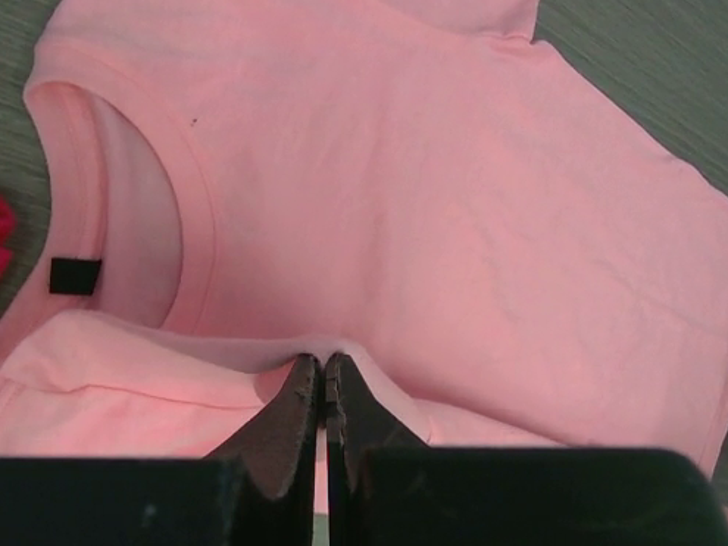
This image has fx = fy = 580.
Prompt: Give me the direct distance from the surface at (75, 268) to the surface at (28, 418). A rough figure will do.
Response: Approximately 70 millimetres.

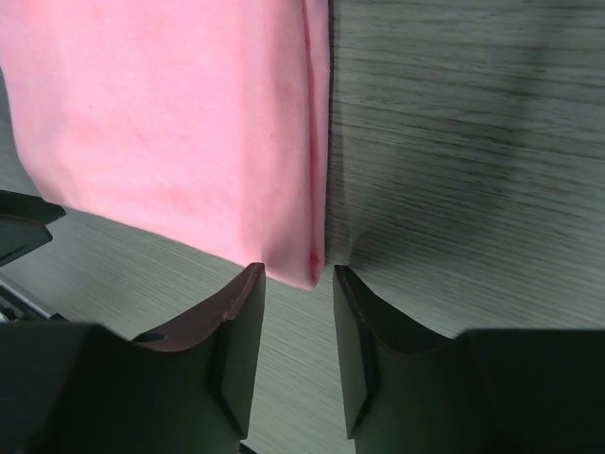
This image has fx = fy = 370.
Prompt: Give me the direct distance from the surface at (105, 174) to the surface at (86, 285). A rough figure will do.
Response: Approximately 183 millimetres.

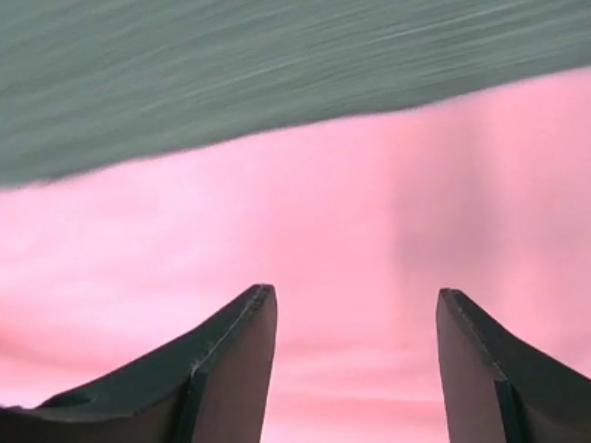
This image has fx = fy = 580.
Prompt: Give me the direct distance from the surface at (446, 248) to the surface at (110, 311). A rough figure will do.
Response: Approximately 186 millimetres.

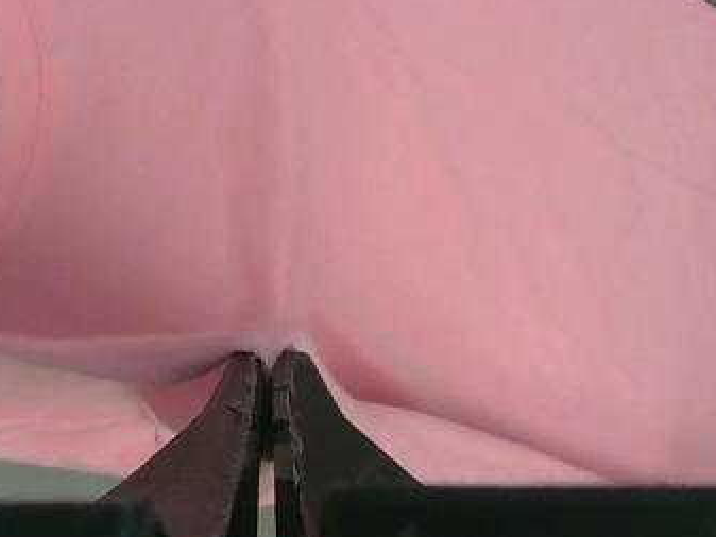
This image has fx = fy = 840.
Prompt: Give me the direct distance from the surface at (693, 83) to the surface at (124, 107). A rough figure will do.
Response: Approximately 367 millimetres.

